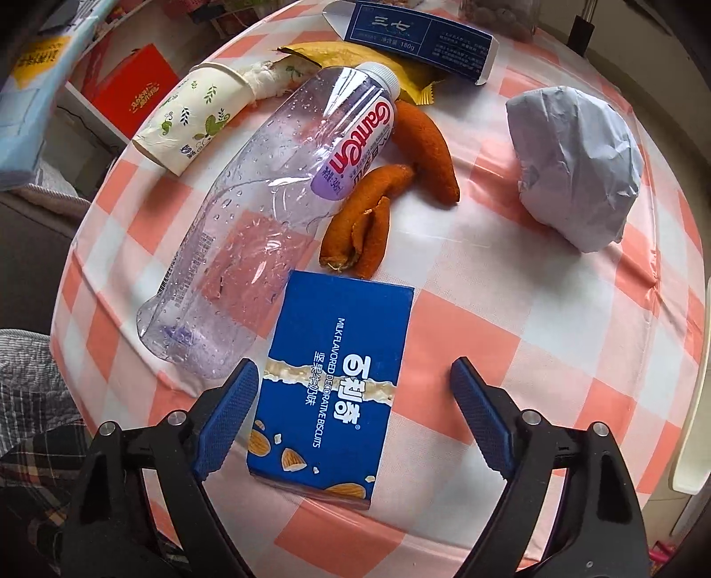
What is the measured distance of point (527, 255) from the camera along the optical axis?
4.76 inches

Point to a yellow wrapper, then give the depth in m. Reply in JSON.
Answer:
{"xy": [350, 58], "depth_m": 0.137}

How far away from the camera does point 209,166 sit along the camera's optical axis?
0.163 meters

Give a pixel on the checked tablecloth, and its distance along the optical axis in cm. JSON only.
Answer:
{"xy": [555, 355], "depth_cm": 10.8}

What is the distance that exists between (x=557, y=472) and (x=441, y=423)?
82mm

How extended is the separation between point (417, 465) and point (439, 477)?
0.045 ft

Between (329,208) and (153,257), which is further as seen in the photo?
(153,257)

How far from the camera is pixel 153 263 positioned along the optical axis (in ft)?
0.494

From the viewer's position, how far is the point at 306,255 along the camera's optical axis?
0.136 m

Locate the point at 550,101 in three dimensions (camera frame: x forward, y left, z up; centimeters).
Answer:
(7.0, -8.1, 7.8)

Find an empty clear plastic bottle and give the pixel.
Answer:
(266, 213)

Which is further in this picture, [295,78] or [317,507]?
[295,78]

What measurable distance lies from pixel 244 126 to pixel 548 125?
19.4 centimetres

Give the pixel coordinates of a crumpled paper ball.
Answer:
[577,164]

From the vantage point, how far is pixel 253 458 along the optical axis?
96mm

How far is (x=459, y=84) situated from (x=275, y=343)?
8.43 inches

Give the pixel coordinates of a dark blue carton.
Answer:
(422,40)

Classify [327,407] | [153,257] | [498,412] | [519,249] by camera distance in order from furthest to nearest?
[153,257]
[519,249]
[327,407]
[498,412]

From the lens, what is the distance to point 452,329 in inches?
4.68

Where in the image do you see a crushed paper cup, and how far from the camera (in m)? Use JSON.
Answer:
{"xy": [191, 119], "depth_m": 0.131}

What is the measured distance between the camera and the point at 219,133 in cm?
17.0

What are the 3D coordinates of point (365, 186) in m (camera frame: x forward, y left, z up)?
(0.121, -0.004, 0.048)

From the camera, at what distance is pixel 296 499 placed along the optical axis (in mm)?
107
